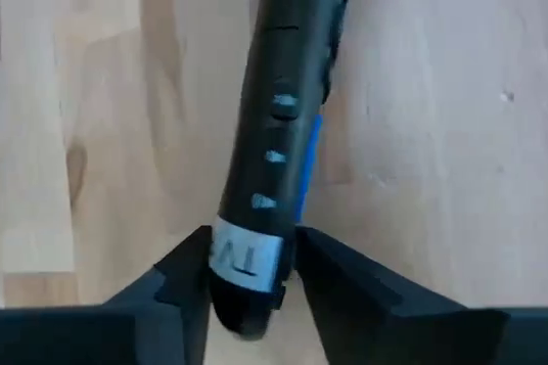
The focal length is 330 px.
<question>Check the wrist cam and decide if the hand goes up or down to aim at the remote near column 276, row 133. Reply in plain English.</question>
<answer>Up, in its own frame.</answer>
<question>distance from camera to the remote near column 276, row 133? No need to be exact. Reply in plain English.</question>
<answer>Close to 3 inches.</answer>
